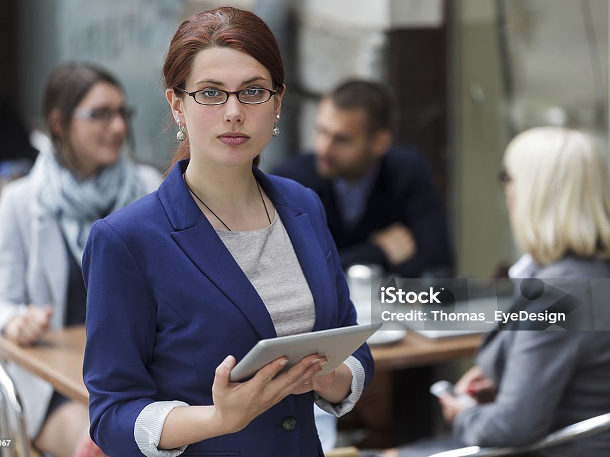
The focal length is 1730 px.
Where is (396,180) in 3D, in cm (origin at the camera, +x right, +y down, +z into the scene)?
(45, -24, 842)

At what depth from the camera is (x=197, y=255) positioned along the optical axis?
10.3 ft

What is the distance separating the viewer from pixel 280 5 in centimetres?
1040

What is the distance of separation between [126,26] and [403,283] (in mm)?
8592

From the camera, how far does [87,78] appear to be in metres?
6.84

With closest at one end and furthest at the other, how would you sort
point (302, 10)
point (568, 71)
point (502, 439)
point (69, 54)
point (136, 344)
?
point (136, 344)
point (502, 439)
point (568, 71)
point (302, 10)
point (69, 54)

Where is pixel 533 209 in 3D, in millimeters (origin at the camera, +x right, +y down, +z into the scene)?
(699, -57, 5289)

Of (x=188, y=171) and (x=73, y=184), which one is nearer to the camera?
(x=188, y=171)

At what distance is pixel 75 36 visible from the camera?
15374mm

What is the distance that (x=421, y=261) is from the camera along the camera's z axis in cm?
792

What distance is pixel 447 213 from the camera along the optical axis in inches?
395

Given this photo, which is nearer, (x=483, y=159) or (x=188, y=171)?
(x=188, y=171)

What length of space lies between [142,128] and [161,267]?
10.2m

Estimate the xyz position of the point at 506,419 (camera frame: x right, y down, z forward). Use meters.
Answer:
(0.57, 0.54, 4.88)

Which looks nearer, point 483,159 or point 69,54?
point 483,159

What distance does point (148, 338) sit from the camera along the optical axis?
10.2 ft

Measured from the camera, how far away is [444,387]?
19.3 feet

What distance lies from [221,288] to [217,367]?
16 cm

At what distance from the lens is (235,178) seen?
3357 millimetres

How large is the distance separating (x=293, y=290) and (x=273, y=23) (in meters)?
7.14

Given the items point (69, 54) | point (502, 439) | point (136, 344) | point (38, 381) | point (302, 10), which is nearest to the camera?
point (136, 344)

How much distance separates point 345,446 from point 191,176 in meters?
4.46

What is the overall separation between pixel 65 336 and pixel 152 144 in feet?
22.6
